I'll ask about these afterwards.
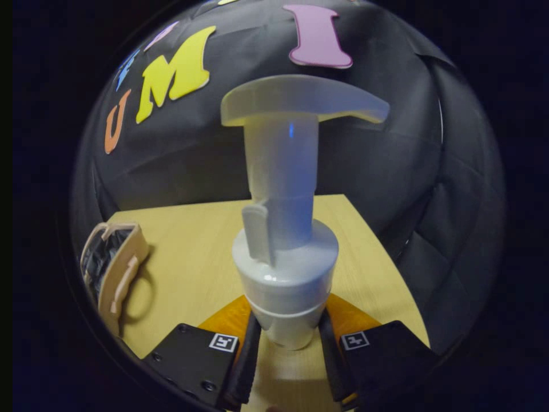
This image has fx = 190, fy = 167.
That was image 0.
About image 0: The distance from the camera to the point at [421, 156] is 20 inches.
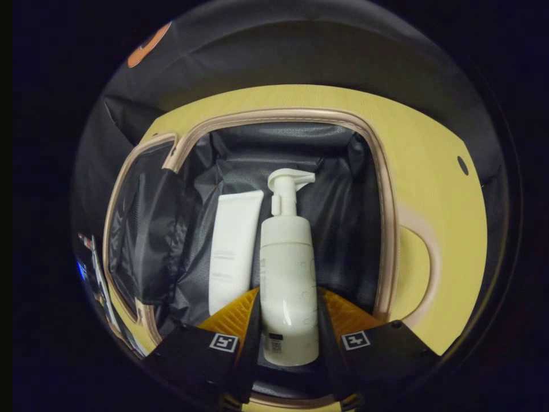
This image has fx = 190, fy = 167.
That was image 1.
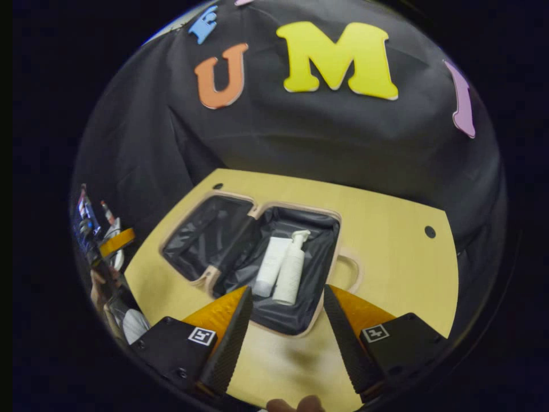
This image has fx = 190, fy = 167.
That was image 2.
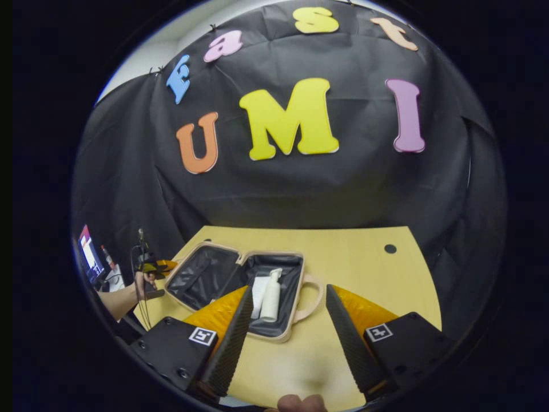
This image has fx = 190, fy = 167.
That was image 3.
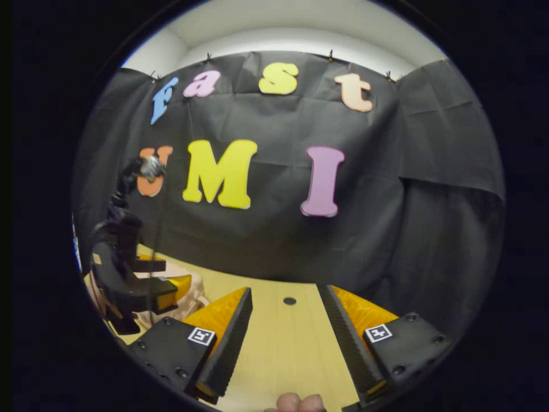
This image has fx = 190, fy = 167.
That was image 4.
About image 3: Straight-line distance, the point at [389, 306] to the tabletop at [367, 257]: 10 inches.
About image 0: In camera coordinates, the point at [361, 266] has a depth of 11 inches.
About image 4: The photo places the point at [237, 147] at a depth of 32 inches.
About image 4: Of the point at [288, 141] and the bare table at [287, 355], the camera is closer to the bare table at [287, 355].
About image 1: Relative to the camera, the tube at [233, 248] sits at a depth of 7 inches.
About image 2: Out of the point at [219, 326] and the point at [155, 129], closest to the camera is the point at [219, 326].
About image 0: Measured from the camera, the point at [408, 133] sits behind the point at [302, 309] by 16 inches.
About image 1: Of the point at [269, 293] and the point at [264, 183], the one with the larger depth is the point at [264, 183].
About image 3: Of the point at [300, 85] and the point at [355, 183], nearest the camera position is the point at [300, 85].
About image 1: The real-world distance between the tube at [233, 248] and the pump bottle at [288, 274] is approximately 3 inches.
